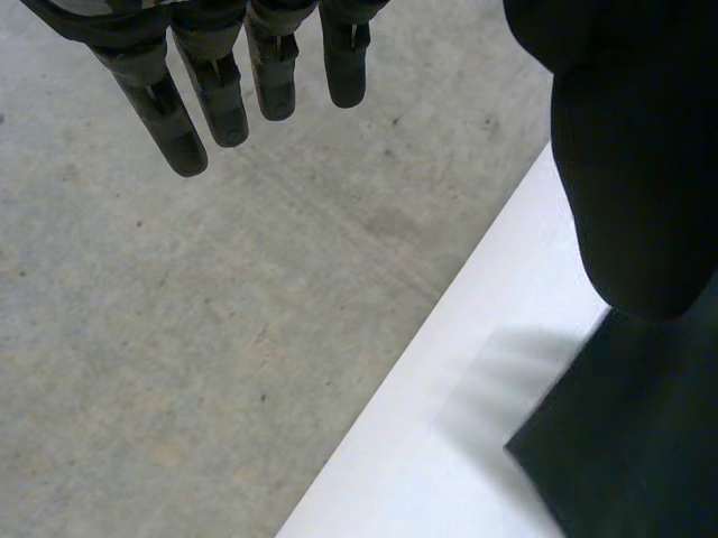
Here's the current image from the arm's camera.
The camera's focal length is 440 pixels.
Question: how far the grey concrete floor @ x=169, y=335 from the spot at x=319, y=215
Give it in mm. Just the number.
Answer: 207

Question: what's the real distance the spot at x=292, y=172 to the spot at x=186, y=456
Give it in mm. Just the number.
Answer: 329

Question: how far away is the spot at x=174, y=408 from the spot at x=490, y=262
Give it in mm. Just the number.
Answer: 367

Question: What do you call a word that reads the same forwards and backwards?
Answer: A palindrome

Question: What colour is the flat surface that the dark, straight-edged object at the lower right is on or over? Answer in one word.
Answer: White

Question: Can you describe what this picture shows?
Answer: Black robot fingers reach in from the top over a speckled grey floor and a white surface, with a dark, straight-edged object at the lower right.

